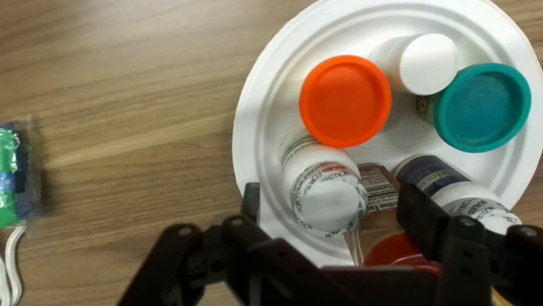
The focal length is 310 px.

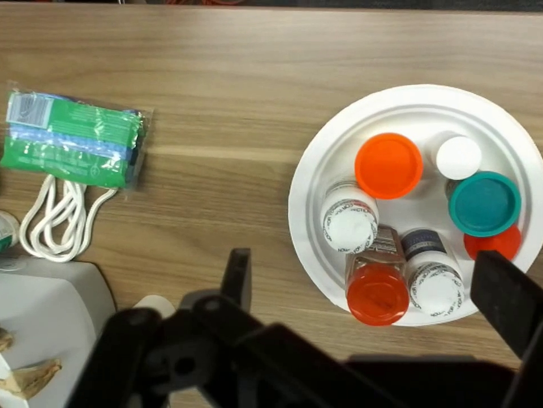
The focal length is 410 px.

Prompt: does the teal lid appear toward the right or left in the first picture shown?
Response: right

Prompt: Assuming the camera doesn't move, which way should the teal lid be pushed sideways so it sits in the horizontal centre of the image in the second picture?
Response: left

